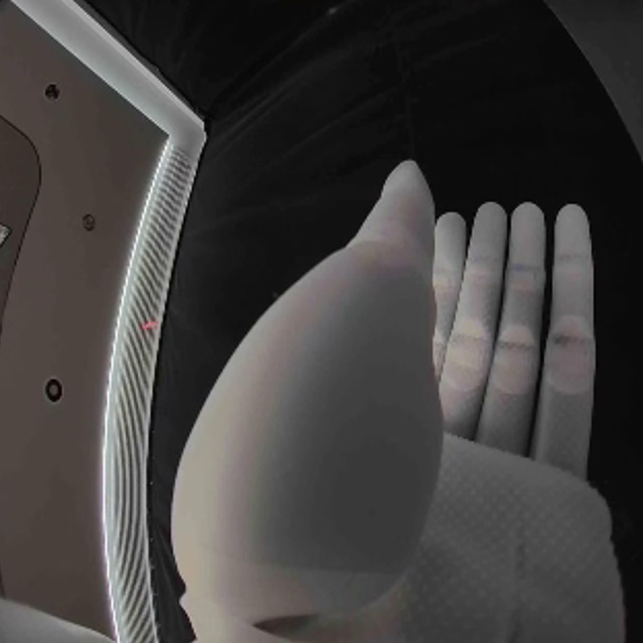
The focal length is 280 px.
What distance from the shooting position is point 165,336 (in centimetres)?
130.6

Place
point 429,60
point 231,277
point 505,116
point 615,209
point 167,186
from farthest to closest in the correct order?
point 167,186, point 231,277, point 429,60, point 505,116, point 615,209

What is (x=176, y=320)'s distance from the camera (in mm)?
1264

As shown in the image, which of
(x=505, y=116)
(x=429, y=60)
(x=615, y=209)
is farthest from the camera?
(x=429, y=60)

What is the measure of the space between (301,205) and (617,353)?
0.890m

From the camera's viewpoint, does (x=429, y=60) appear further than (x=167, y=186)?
No

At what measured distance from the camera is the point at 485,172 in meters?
0.523

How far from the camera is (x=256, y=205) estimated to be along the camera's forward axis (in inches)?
40.74

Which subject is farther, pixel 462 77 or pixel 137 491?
pixel 137 491

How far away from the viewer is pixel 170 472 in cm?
109.9

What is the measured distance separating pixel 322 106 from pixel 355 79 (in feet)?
0.480

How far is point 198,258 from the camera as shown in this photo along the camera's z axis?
1235 millimetres

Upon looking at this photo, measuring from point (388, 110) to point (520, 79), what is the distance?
1.280 feet

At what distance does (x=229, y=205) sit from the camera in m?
1.160

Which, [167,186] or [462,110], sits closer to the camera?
[462,110]

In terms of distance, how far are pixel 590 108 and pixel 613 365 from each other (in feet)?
1.575

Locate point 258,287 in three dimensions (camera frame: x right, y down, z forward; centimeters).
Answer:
(-21.2, -8.9, 93.4)

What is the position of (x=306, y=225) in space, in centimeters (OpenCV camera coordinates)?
(-5.1, -23.5, 84.6)

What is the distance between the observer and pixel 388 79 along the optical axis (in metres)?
0.743

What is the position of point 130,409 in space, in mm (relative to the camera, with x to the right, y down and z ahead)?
(-922, 347, 1186)

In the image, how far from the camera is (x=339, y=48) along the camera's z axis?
92.9 cm

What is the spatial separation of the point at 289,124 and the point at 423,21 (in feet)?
1.969

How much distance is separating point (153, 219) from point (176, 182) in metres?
0.226
